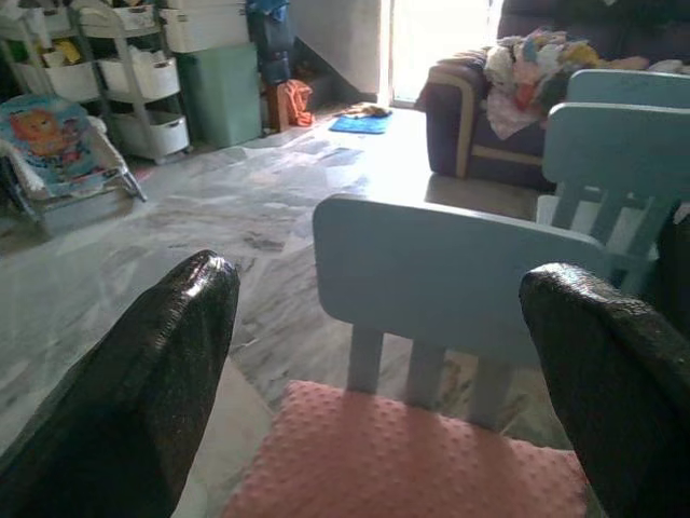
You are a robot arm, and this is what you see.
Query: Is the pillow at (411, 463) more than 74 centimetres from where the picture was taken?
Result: no
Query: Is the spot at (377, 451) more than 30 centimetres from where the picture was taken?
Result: yes
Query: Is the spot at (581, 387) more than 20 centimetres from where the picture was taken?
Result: no
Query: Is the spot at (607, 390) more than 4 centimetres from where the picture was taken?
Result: yes
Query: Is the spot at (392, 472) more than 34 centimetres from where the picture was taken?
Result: yes
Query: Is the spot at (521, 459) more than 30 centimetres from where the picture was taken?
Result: yes
